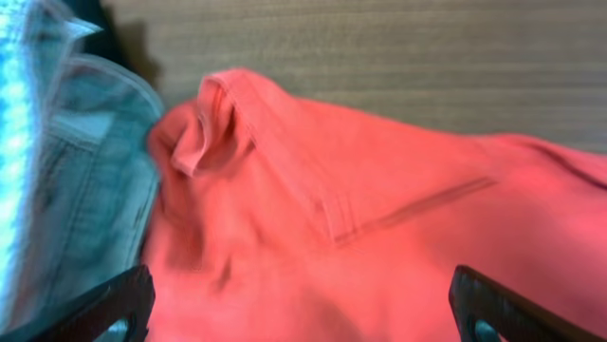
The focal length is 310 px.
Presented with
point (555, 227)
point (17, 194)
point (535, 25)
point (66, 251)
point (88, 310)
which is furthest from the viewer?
point (535, 25)

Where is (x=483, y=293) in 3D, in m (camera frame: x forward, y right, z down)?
(0.078, 0.046, 0.031)

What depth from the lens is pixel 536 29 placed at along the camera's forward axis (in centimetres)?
21.0

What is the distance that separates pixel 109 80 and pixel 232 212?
96mm

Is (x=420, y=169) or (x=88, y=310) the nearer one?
(x=88, y=310)

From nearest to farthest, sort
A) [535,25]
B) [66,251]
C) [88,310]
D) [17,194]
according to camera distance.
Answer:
[88,310]
[17,194]
[66,251]
[535,25]

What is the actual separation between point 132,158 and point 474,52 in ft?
0.750

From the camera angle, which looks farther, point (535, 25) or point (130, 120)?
point (535, 25)

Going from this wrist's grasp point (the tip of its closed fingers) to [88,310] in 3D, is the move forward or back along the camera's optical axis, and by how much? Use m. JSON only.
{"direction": "back", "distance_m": 0.028}

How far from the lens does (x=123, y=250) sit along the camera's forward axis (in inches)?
6.25

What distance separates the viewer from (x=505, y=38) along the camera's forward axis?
8.25 inches

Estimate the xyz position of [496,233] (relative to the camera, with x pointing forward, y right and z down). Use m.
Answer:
(0.173, 0.110, 0.035)

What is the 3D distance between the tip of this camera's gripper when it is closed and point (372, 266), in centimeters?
8.9

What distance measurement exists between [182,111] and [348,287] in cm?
13.9

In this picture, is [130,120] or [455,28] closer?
[130,120]

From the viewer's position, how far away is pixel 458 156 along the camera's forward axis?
18.8 centimetres

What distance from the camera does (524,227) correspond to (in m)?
0.173

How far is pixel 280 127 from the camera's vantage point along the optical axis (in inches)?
7.93

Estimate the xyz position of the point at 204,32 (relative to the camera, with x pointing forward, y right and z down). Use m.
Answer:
(0.228, -0.074, -0.104)

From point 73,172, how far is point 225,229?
8.4 centimetres

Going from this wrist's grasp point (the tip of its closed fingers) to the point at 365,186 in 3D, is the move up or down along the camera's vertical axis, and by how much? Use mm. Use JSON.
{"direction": "up", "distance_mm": 25}

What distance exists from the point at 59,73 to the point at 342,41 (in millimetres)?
167

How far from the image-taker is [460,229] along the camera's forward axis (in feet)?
0.576

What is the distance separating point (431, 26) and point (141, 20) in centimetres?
21.7

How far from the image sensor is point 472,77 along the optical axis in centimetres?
20.3

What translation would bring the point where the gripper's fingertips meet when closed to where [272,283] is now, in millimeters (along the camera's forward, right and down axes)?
(79, -17, 29)

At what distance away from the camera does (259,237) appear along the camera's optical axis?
18.2cm
